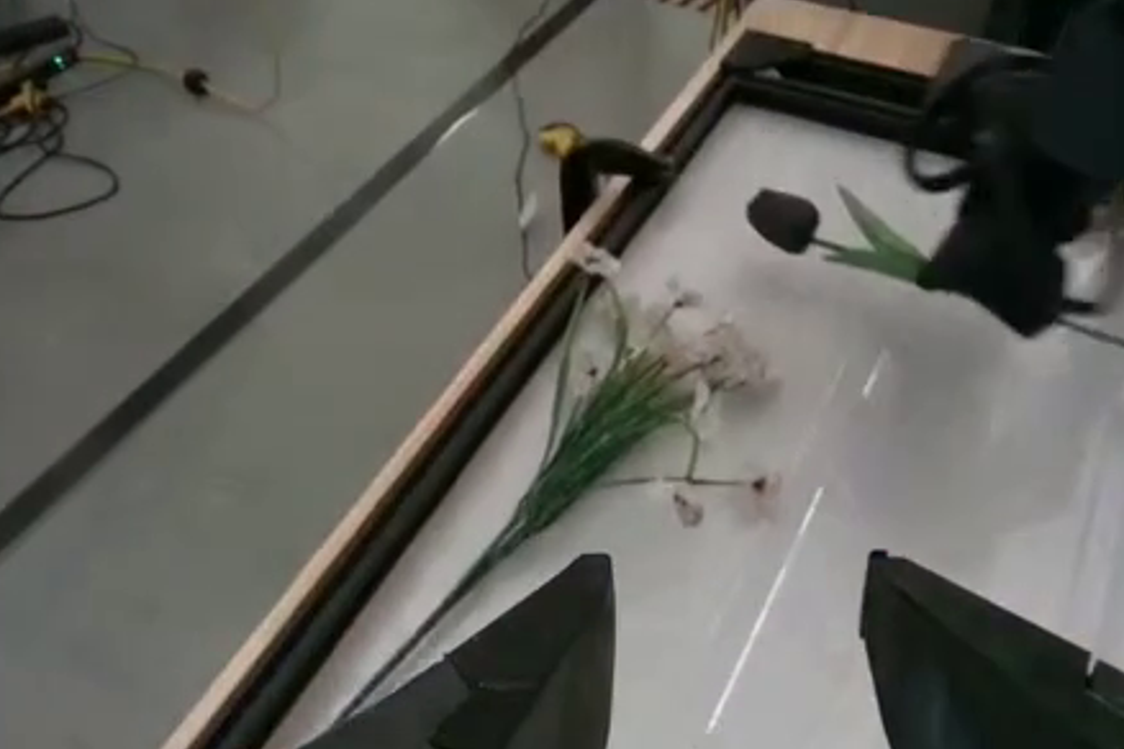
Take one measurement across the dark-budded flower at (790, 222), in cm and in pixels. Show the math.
True span ≈ 4.6 cm
Opposite edges: (751, 203), (815, 235)
Span in pixels = √((815 − 751)² + (235 − 203)²) = 72 px
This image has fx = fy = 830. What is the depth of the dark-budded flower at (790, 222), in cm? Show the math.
Depth = focal length × true span / span in pixels = 830 × 4.6 / 72 = 53.0 cm
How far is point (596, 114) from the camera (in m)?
2.115
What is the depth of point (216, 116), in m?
2.150
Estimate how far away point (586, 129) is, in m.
2.078
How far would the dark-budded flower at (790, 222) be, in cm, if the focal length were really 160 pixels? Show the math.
Depth = focal length × true span / span in pixels = 160 × 4.6 / 72 = 10.2 cm
